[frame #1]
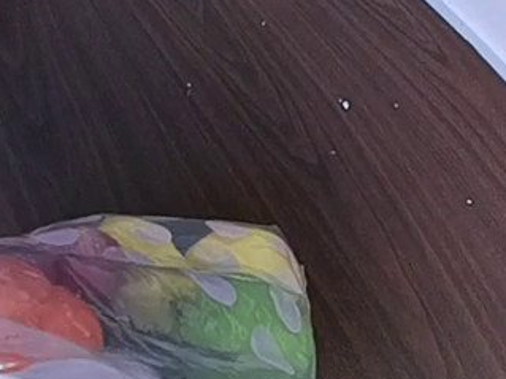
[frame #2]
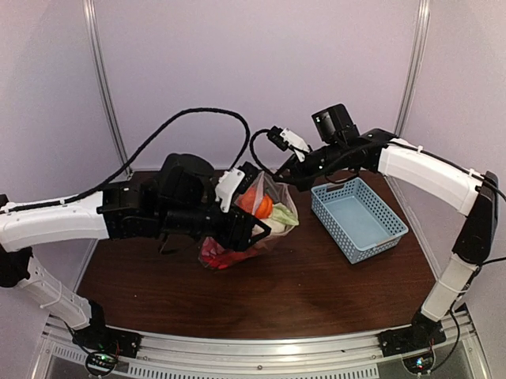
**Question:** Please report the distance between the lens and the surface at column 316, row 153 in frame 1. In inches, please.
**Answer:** 17.6

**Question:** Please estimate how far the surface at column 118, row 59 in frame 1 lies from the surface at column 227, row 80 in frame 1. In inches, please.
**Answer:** 4.3

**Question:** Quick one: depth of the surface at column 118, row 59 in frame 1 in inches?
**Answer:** 19.5

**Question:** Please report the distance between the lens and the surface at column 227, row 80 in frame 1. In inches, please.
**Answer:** 19.1

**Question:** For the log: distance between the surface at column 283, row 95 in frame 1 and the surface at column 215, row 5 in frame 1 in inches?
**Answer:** 5.5

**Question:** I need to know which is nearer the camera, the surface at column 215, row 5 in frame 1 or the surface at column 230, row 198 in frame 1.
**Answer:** surface at column 230, row 198 in frame 1

